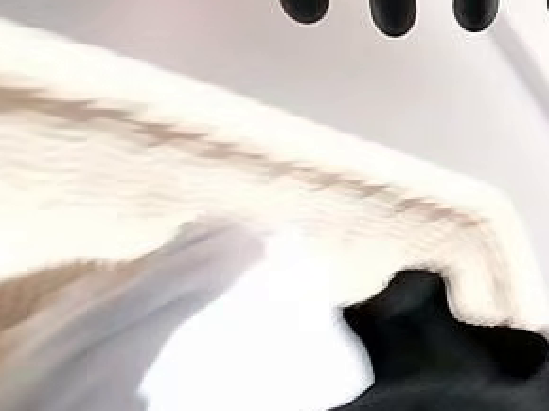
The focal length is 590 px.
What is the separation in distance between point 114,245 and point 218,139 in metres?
0.070

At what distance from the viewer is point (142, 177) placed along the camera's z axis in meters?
0.302

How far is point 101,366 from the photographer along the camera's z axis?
0.160 m

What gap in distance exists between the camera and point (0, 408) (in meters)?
0.146

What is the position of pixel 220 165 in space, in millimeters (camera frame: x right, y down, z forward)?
(-26, -20, 307)

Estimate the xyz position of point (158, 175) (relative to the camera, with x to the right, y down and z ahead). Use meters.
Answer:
(-0.054, -0.015, 0.304)

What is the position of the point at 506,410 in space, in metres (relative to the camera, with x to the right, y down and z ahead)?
(0.060, 0.054, 0.149)

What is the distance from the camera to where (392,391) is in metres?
0.159

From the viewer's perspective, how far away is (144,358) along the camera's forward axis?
16.0 cm

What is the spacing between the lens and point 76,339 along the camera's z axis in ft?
0.550

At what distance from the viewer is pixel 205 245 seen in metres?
0.161

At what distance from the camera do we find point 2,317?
0.278m

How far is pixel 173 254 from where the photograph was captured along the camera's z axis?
177 millimetres
